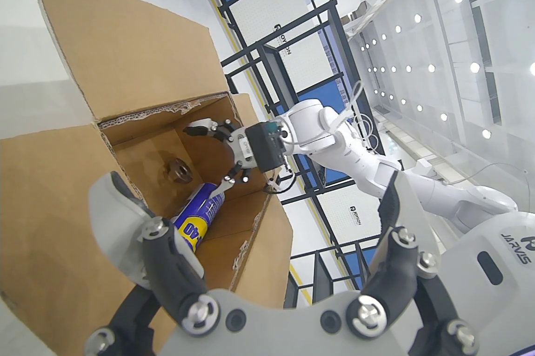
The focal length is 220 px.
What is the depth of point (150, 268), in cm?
7.3
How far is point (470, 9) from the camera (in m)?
3.66
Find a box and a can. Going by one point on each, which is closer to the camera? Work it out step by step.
Box: at (145, 68), depth ≈ 23.2 cm
Can: at (193, 221), depth ≈ 36.7 cm
Compare the depths: 23.2 < 36.7
Answer: box
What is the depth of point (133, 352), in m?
0.07
